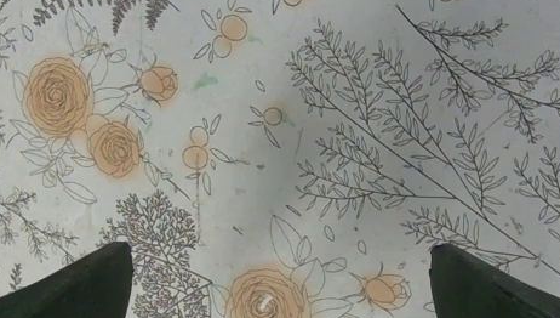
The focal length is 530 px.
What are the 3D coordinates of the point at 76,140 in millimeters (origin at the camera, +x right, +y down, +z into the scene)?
(-102, -9, 264)

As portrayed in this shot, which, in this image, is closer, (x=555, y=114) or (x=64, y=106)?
(x=555, y=114)

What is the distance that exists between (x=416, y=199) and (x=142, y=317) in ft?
0.480

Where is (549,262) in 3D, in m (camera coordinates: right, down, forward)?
(0.109, 0.042, 0.209)

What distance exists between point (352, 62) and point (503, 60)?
0.060 m

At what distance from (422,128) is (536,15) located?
61 millimetres

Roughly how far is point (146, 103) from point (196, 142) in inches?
1.25

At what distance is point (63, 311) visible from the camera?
10.3cm

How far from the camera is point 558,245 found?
0.208 m

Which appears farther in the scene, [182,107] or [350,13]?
[182,107]

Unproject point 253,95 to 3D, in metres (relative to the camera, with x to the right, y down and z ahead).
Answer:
(-0.012, -0.028, 0.238)

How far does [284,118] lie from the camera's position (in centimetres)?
23.5

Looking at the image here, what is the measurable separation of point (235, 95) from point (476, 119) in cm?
10.4

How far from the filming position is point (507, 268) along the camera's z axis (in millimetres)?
214

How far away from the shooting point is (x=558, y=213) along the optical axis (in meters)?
0.208

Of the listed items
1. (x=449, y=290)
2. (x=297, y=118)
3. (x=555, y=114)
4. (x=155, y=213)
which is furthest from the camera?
(x=155, y=213)

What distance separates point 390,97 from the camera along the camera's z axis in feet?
0.730

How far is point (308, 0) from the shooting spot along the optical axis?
0.754 feet

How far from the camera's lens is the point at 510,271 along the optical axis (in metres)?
0.213

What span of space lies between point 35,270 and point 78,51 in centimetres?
11.6

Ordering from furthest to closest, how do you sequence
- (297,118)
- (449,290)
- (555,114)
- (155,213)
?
1. (155,213)
2. (297,118)
3. (555,114)
4. (449,290)

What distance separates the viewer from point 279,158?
236mm
